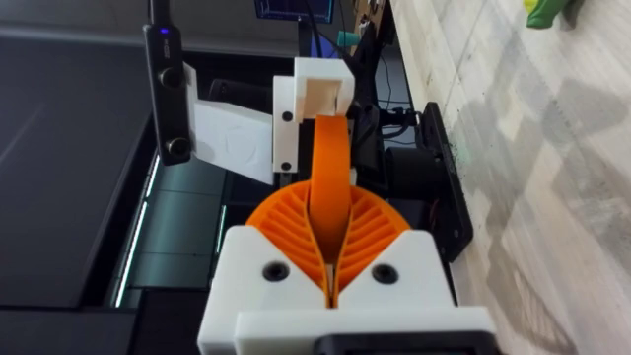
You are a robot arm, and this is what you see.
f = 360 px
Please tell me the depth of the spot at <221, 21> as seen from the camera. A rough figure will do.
3.1m
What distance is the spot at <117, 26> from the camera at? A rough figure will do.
3.1m
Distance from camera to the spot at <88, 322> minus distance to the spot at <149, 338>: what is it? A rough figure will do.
0.5m
